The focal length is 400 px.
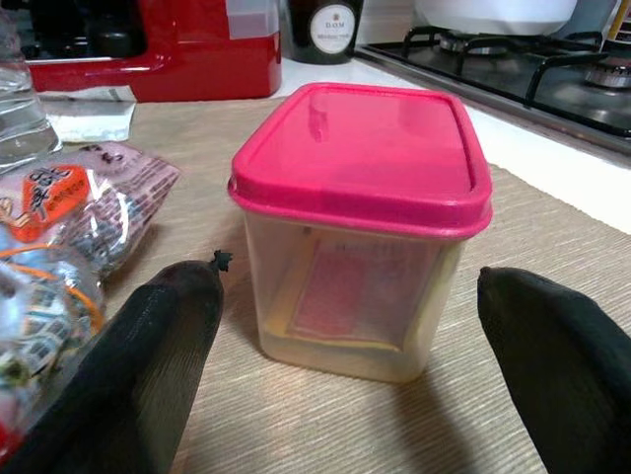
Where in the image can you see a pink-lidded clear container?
[361, 222]

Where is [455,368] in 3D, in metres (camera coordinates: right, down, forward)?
(0.043, 0.042, 0.129)

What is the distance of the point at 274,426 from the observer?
0.11 m

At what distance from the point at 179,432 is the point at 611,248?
202 mm

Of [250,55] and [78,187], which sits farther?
[250,55]

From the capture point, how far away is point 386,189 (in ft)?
0.29

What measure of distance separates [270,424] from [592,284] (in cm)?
14.3

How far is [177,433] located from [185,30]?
331 millimetres

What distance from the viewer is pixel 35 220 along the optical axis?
11.9 centimetres

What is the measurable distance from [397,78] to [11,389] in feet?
1.55

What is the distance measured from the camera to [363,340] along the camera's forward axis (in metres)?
0.12

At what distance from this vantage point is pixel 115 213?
0.14m

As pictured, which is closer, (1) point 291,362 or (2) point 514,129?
(1) point 291,362

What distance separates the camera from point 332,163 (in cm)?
10.3

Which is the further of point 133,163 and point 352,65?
point 352,65

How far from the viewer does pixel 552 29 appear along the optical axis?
0.46 m

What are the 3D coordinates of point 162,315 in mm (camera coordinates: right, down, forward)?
(-27, 13, 68)

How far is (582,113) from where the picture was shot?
0.33m
